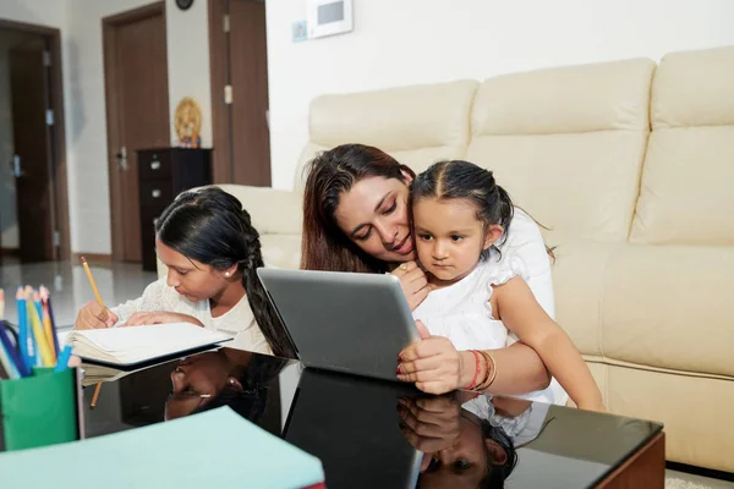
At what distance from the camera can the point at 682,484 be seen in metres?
1.37

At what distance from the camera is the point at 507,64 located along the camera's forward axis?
2.51 meters

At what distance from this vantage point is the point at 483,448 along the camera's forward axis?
0.56 meters

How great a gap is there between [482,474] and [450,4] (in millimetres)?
2454

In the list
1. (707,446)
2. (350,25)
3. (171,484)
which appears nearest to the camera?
(171,484)

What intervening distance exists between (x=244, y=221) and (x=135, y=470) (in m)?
1.04

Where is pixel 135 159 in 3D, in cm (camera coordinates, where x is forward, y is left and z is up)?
(603, 208, 76)

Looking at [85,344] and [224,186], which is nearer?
[85,344]

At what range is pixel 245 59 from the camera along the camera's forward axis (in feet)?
17.8

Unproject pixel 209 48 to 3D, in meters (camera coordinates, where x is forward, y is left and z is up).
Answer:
(5.24, 1.22, 1.53)

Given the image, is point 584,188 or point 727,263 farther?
point 584,188

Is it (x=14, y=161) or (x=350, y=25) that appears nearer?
(x=350, y=25)

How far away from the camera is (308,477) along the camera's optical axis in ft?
1.38

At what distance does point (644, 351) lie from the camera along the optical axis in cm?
148

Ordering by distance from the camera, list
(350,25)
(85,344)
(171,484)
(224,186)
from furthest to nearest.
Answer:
(350,25) → (224,186) → (85,344) → (171,484)

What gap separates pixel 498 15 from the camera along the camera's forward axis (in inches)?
99.3

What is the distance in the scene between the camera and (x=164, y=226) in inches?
54.6

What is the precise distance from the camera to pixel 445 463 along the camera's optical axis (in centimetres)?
53

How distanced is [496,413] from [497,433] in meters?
0.06

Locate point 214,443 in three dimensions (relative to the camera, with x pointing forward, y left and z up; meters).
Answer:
(0.47, 0.11, -0.14)

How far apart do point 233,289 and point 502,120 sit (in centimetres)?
120

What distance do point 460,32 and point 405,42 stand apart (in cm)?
28

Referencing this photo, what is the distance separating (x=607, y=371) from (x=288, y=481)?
1303 mm
